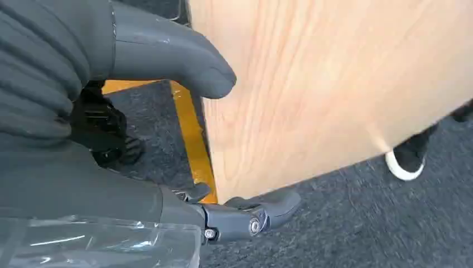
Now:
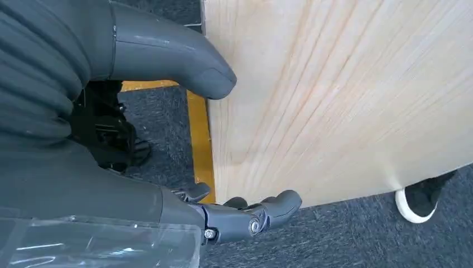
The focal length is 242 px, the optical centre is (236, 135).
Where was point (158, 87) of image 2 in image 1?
[141, 85]
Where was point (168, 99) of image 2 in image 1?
[153, 95]
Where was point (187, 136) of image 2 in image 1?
[177, 129]
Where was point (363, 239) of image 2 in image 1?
[361, 202]
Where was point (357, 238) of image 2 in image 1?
[355, 203]
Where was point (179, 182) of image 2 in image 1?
[175, 175]
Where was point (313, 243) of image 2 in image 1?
[314, 213]
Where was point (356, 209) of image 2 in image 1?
[350, 175]
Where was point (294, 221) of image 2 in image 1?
hidden
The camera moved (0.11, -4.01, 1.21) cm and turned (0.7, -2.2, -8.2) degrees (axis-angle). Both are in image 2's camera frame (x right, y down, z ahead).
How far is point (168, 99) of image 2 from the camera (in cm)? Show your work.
Same point in image 1: (153, 95)
Lens distortion: small
With the camera's turn undone = (153, 95) rotated by (-0.7, 2.2, 8.2) degrees = (170, 88)
Shift in y = 88 - 99 = -11 px
Pixels from centre = 88 - 135 = -47 px
Depth = (focal length · move down - pixels from centre · move ahead) / shift = (242 · (-4.01) - (-47) · 1.21) / (-11) = (-970.42 - (-56.87)) / (-11) = -913.55 / (-11) = 83.0 cm
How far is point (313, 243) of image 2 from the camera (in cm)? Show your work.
Same point in image 1: (314, 213)
Lens distortion: small
With the camera's turn undone = (314, 213) rotated by (-0.7, 2.2, 8.2) degrees = (312, 228)
Shift in y = 228 - 243 = -15 px
Pixels from centre = 228 - 135 = 93 px
Depth = (focal length · move down - pixels from centre · move ahead) / shift = (242 · (-4.01) - 93 · 1.21) / (-15) = (-970.42 - 112.53) / (-15) = -1082.95 / (-15) = 72.2 cm
